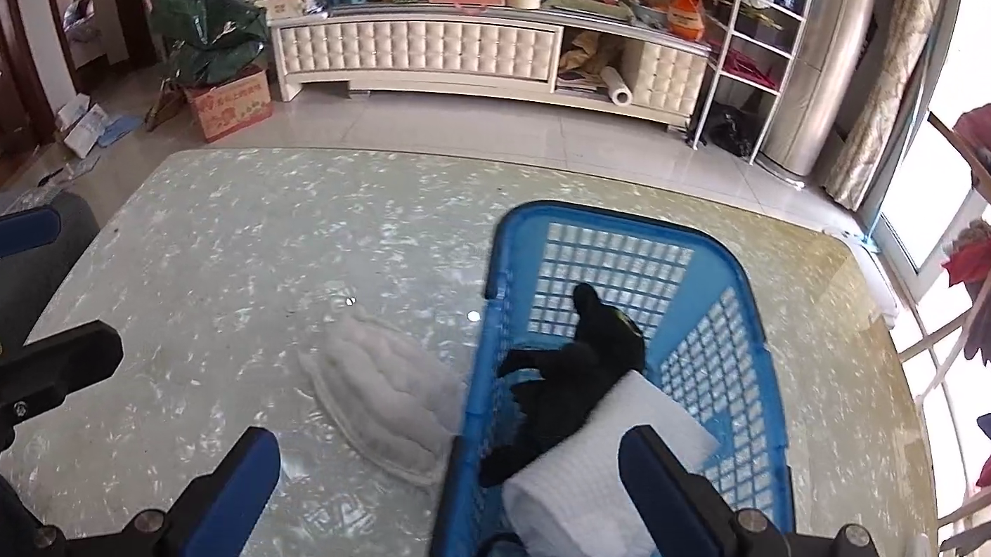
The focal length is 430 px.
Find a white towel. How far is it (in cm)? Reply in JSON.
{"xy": [395, 402], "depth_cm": 30.8}
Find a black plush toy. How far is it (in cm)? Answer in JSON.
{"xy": [578, 374], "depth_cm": 25.4}
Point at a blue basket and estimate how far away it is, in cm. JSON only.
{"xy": [679, 284], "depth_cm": 29.5}
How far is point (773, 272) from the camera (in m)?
0.432
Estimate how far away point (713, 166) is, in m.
1.379
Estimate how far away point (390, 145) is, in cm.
135.9
